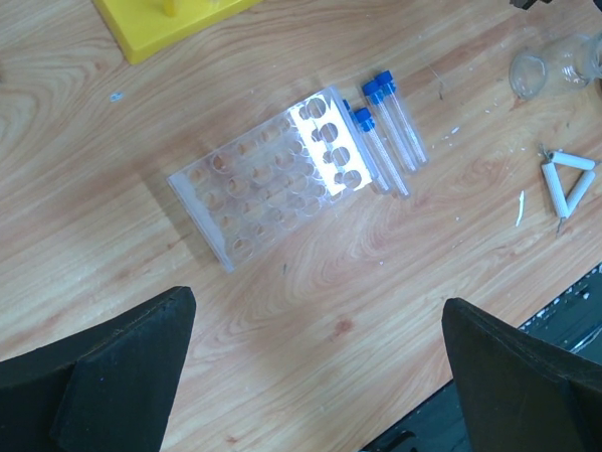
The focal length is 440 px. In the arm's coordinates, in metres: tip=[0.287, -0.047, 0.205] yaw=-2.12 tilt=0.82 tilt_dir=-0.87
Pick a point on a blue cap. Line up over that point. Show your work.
Blue cap: at (371, 88)
Spot straight below the gripper: (239, 243)
Error right in the image: about 0.101 m
Error up in the image: about 0.122 m
Image right, in the arm's axes = (cos(yaw), sin(yaw)) = (cos(-2.12), sin(-2.12)) = (-0.522, -0.853)
Image up, in the arm's axes = (-sin(yaw), cos(yaw)) = (0.853, -0.522)
Move = error right * image right + error up * image up = 0.101 * (-0.522, -0.853) + 0.122 * (0.853, -0.522) = (0.051, -0.150) m
New position = tip + move = (0.287, -0.047) + (0.051, -0.150) = (0.338, -0.197) m
Length of the move = sqrt(0.051^2 + (-0.150)^2) = 0.158 m
Already lined up (within 0.02 m)? 0.158 >= 0.02, so no
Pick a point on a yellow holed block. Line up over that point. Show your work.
Yellow holed block: at (149, 24)
Spot straight below the gripper: (239, 243)
Error right in the image: about -0.061 m
Error up in the image: about 0.144 m
Image right, in the arm's axes = (cos(yaw), sin(yaw)) = (cos(-2.12), sin(-2.12)) = (-0.522, -0.853)
Image up, in the arm's axes = (-sin(yaw), cos(yaw)) = (0.853, -0.522)
Move = error right * image right + error up * image up = -0.061 * (-0.522, -0.853) + 0.144 * (0.853, -0.522) = (0.155, -0.023) m
New position = tip + move = (0.287, -0.047) + (0.155, -0.023) = (0.442, -0.070) m
Length of the move = sqrt(0.155^2 + (-0.023)^2) = 0.157 m
Already lined up (within 0.02 m)? 0.157 >= 0.02, so no
